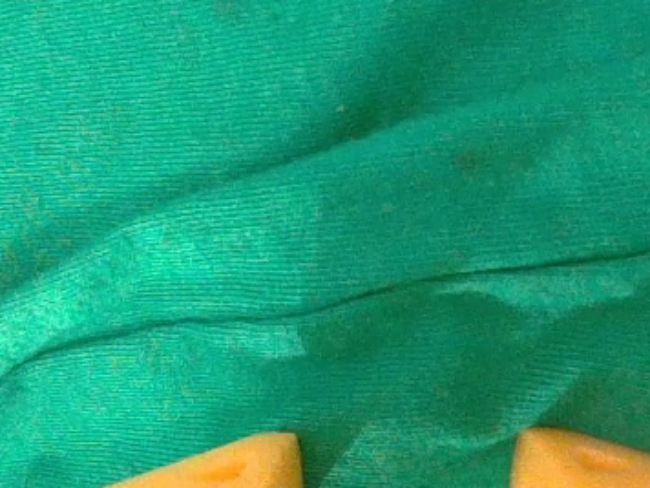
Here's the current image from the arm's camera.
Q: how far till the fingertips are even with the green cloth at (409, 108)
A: 0.5 in
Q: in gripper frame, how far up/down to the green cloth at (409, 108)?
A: up 1.7 in
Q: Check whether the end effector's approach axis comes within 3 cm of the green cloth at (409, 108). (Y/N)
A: N
